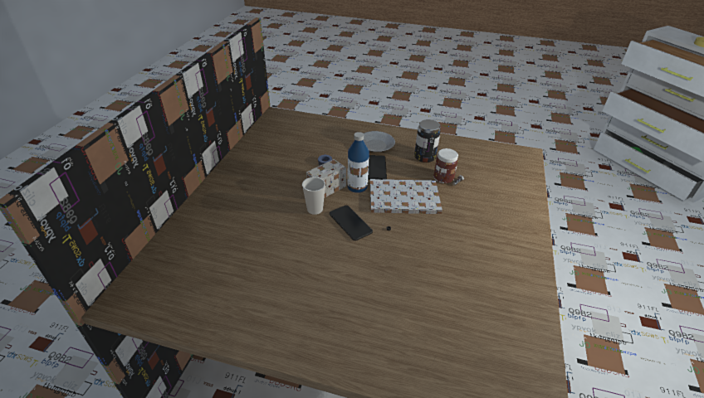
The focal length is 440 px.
Find which of the plate located at (378, 141) and the bottle located at (358, 165) lies farther from the camera. Use a full sentence. Ranking the plate located at (378, 141) and the bottle located at (358, 165) by depth, the farther comes out as the plate.
Give me the range from the camera to the phone located at (350, 222). Use metres. Use a full sentence. The scene depth at the phone located at (350, 222) is 1.34 metres.
What distance is the spot at (562, 229) from the camera at in metres? Use a full sentence. The camera sees the spot at (562, 229) at a depth of 2.25 metres.
How far from the spot at (378, 347) is the phone located at (350, 222) in metres? Use a full sentence. As the crow flies, the phone located at (350, 222) to the spot at (378, 347) is 0.42 metres.
Range to the spot at (323, 157) in metres? Use a full sentence. Along the camera's viewing axis, the spot at (323, 157) is 1.60 metres out.
